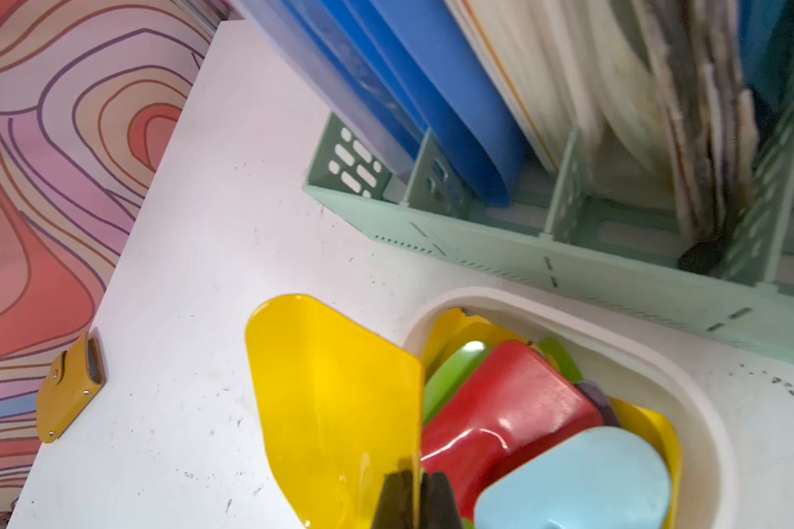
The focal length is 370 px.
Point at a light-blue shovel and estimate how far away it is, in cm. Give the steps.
Pixel: (569, 517)
Edge pixels: (475, 521), (662, 521)
Size in the image = 662 - 475 = 187 px
Actual size ≈ 8.4 cm
Distance from the camera = focal length * actual size / size in the image = 370 * 8.4 / 187 = 16.6 cm
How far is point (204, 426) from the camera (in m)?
0.36
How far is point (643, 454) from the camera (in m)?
0.17
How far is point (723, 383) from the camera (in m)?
0.21
